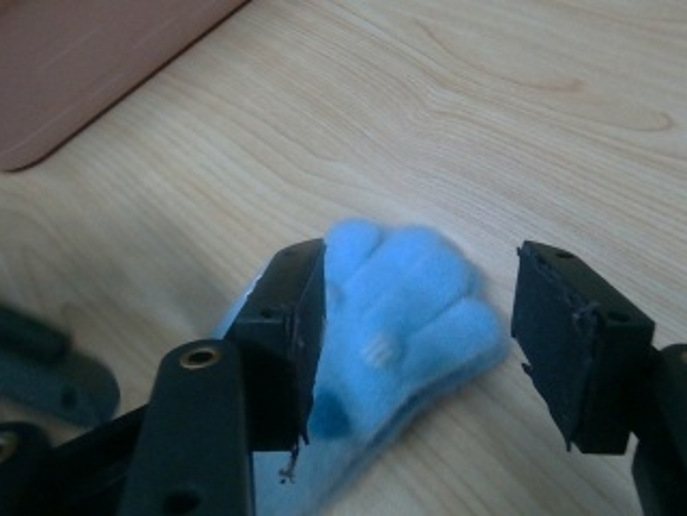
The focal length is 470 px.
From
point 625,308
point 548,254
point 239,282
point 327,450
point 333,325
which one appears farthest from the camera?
point 239,282

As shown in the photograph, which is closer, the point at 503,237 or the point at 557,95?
the point at 503,237

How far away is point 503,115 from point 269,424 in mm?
176

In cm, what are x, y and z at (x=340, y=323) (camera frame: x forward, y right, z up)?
(15.3, -0.1, -2.1)

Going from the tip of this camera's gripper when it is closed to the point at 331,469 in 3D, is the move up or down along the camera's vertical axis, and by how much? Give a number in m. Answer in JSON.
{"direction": "down", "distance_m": 0.049}

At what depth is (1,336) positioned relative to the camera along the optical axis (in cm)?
10.6

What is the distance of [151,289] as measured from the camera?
0.208 m

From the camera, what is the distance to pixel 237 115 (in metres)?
0.248

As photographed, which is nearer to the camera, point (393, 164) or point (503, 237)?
point (503, 237)

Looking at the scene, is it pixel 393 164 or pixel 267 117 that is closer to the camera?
pixel 393 164

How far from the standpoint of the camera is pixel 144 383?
18.7 cm

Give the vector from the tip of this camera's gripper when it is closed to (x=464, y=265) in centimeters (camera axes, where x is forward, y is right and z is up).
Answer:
(5.1, 2.6, 0.6)

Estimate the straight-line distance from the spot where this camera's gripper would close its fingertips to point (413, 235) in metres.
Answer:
0.062

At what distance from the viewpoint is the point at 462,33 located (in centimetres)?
23.4

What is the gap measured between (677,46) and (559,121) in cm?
6.6

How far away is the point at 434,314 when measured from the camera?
144mm

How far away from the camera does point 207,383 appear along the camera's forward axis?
66mm

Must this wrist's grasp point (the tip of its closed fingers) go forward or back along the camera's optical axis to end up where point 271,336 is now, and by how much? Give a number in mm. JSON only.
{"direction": "back", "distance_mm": 37}

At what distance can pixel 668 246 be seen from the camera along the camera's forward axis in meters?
0.156

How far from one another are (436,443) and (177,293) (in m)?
0.124

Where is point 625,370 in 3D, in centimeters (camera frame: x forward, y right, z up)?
(7.0, 4.4, -1.8)

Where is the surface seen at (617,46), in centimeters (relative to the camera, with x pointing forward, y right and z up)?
(20.4, 12.5, 9.7)

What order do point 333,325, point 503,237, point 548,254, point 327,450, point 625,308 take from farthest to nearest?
point 503,237
point 333,325
point 327,450
point 548,254
point 625,308

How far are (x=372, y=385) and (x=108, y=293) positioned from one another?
5.58 inches

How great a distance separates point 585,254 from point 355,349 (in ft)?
0.301

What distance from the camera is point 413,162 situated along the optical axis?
20.4cm
